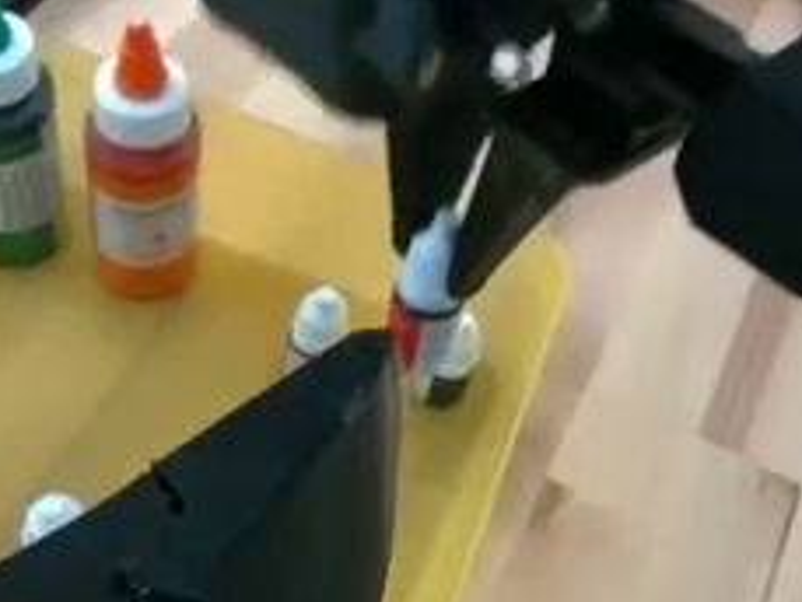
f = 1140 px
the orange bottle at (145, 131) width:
3.2 cm
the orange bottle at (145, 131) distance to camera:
33.4 cm
